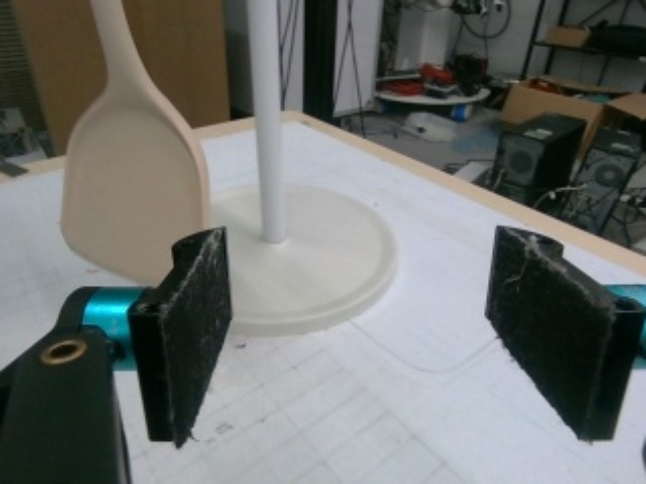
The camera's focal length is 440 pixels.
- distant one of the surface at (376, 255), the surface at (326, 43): The surface at (326, 43)
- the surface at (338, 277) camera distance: 0.33 m
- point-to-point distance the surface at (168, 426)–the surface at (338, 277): 0.27 m
